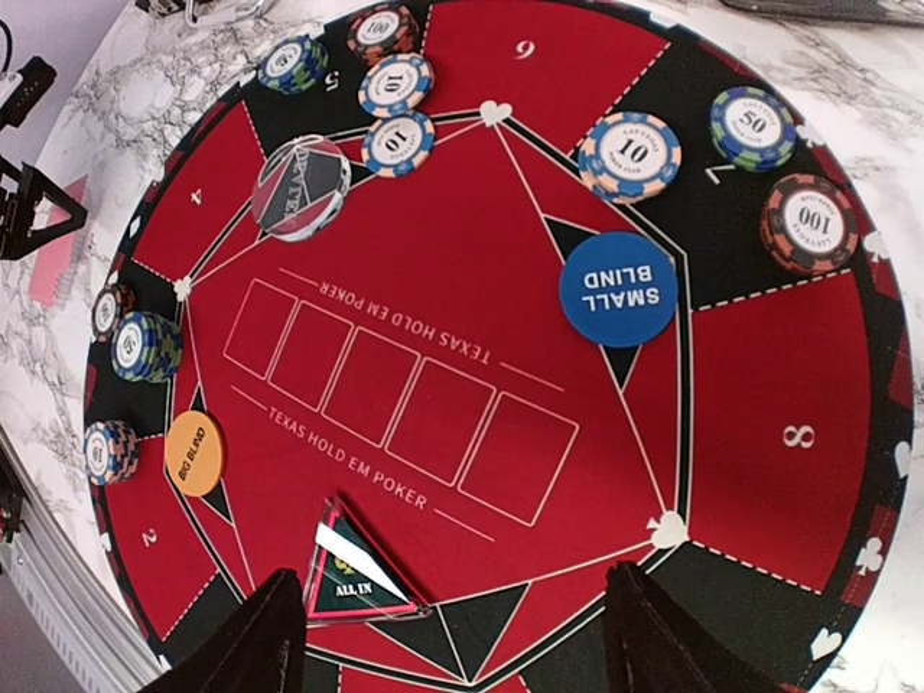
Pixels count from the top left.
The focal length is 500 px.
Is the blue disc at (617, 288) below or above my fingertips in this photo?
Above.
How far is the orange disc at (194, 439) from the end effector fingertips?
Roughly 0.213 metres.
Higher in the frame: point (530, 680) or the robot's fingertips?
The robot's fingertips.
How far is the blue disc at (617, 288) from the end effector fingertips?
Roughly 0.139 metres.
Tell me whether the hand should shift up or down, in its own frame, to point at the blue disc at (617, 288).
Up.
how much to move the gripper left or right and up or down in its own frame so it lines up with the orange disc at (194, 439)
0.143 metres to the left / 0.071 metres down.
